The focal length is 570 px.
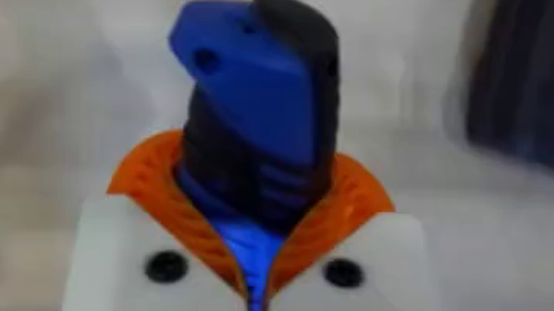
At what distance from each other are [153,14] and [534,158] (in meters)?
0.269

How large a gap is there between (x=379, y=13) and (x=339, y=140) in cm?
9.5

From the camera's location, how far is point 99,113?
1.139ft

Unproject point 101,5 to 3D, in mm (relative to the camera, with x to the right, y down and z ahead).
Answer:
(-109, -93, 339)

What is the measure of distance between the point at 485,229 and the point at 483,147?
0.068m

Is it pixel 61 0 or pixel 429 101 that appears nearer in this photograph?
pixel 61 0

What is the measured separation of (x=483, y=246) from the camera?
1.474 ft

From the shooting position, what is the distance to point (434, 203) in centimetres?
43.3

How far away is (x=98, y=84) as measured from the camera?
34.5 cm

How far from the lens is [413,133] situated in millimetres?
423

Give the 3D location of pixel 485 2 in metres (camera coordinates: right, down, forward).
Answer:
(0.156, -0.116, 0.432)

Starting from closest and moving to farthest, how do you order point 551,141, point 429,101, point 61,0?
point 61,0, point 551,141, point 429,101

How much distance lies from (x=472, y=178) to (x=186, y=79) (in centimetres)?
23.2

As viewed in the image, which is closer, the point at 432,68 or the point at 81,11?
the point at 81,11

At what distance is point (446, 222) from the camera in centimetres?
43.7

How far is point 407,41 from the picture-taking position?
0.414 metres

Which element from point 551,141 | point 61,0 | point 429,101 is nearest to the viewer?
point 61,0

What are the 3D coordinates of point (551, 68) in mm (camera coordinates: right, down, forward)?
(180, -57, 381)

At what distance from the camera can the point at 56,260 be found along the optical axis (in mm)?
347

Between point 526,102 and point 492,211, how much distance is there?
0.345 feet

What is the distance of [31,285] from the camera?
1.127ft

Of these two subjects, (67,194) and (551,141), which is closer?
(67,194)

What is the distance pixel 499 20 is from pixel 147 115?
10.25 inches
